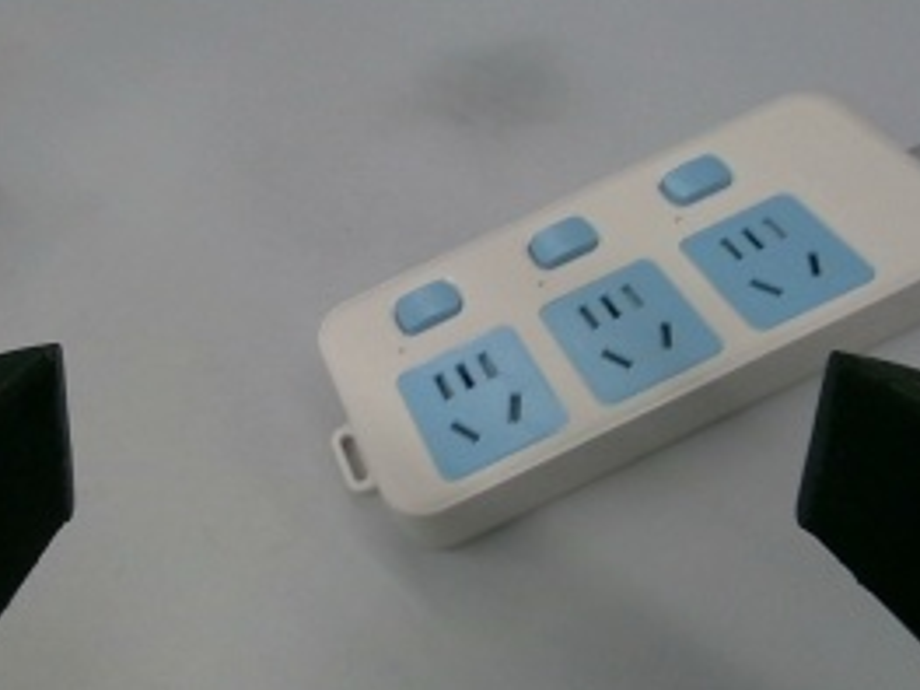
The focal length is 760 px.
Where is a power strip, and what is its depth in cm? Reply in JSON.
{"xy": [771, 246], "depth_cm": 19.6}
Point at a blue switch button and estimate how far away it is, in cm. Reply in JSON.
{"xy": [697, 180], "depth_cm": 21.4}
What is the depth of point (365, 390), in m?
0.204
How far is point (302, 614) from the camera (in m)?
0.204
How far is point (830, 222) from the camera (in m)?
0.196
